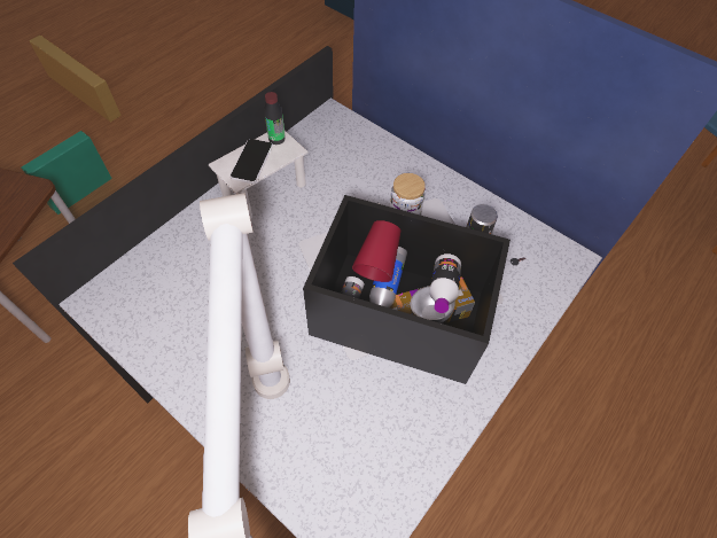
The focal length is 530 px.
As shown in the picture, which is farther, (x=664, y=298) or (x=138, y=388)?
(x=664, y=298)

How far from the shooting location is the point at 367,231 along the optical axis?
4.128ft

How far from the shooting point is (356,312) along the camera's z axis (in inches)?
42.28

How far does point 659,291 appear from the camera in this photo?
218.8 cm

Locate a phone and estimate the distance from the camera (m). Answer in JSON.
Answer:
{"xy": [251, 161], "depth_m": 1.365}

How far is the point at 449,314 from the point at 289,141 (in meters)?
0.65

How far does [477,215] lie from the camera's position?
1.30 metres

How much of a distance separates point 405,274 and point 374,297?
201 millimetres

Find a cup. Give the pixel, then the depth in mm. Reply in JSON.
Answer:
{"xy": [379, 252], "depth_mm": 1106}

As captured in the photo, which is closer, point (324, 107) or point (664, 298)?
point (324, 107)

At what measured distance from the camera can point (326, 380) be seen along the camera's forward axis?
1190 mm

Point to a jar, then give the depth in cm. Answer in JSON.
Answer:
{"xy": [407, 193], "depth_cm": 131.8}

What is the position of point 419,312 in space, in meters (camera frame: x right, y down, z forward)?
(0.136, 0.097, 1.173)

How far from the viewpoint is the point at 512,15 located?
125.7 cm

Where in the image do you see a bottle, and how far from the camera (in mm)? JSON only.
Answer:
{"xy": [274, 119], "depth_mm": 1338}

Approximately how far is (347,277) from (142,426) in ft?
3.37

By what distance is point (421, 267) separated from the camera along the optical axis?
1.31 metres

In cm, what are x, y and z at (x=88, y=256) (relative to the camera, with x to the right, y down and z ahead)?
(-64.7, -3.0, 126.4)

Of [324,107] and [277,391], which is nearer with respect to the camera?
[277,391]

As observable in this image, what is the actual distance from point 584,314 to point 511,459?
2.240 feet

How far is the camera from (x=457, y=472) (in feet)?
5.85
